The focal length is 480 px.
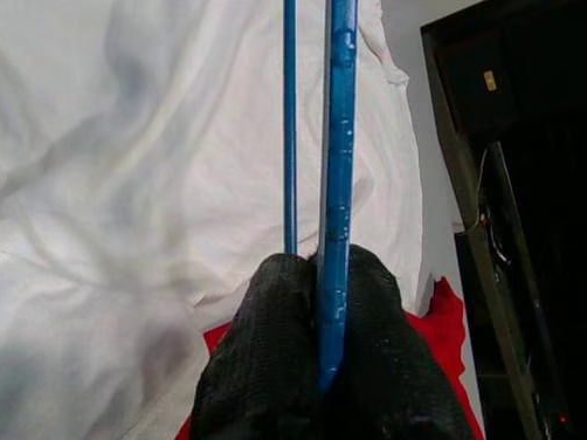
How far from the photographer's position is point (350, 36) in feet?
0.212

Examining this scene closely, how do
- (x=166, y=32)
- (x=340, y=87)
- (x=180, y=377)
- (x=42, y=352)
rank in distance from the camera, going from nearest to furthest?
(x=340, y=87) → (x=42, y=352) → (x=180, y=377) → (x=166, y=32)

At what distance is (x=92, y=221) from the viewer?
177 mm

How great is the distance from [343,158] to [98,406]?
135mm

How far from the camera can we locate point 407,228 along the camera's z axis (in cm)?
51.3

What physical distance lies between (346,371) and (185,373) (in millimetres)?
139

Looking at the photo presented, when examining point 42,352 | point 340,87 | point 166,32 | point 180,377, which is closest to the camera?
point 340,87

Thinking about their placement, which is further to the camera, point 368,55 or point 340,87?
point 368,55

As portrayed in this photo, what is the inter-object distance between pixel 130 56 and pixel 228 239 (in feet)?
0.332

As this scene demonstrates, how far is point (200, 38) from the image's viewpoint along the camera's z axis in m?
0.258

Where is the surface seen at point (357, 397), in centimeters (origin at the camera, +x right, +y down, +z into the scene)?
(0.8, 2.3, 6.1)

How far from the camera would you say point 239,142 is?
0.905ft

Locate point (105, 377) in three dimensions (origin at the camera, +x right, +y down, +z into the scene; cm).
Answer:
(-6.3, 5.3, 15.6)

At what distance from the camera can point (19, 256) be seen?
0.149 metres

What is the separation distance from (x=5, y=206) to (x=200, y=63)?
139mm

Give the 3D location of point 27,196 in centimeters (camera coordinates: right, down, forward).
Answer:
(-9.2, -0.8, 15.9)

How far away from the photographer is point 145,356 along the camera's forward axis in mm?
172

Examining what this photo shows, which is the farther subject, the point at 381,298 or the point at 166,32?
the point at 166,32

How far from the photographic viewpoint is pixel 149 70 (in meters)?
0.220

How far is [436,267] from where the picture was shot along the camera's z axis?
61.1cm

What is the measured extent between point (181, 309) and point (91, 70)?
0.106m

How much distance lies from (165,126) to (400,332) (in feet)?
0.604

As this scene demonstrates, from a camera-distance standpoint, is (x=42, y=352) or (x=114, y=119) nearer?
(x=42, y=352)
